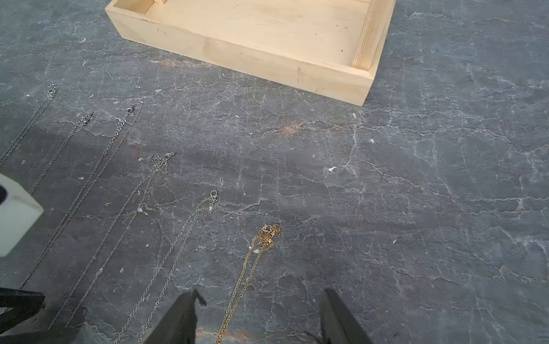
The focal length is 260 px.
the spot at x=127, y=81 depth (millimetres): 290
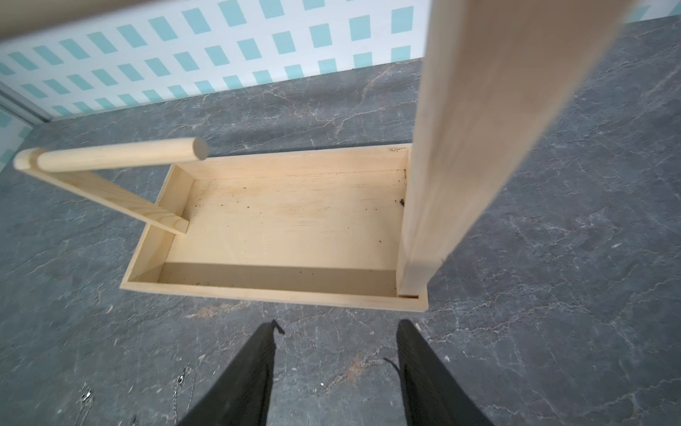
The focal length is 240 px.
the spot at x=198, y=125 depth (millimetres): 400
